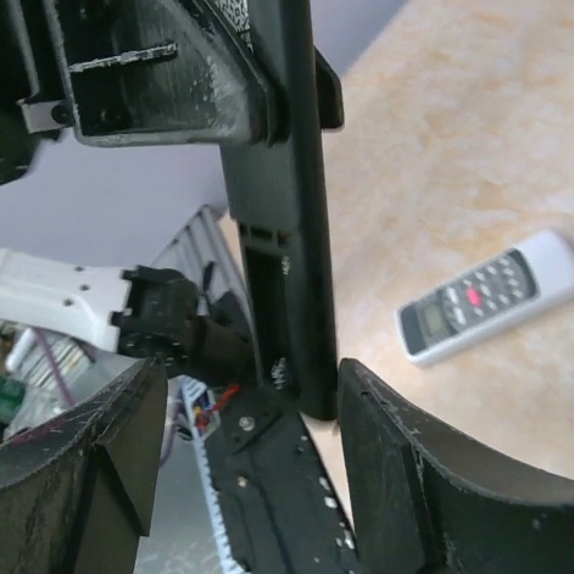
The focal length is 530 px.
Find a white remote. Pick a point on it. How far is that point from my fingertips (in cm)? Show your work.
Where the fingertips would meet: at (248, 369), depth ~ 14.9 cm
White remote: at (533, 277), depth ~ 35.3 cm
Ahead = object depth - fingertip depth = 35.3 - 14.9 = 20.4 cm
Right of the fingertips ~ 18.6 cm
Down from the fingertips ~ -3.3 cm
Total distance = sqrt(ahead**2 + right**2 + down**2) = sqrt(20.4**2 + 18.6**2 + (-3.3)**2) = 27.8 cm
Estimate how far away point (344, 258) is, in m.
0.523
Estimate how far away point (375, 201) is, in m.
0.526
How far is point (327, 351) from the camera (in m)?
0.146
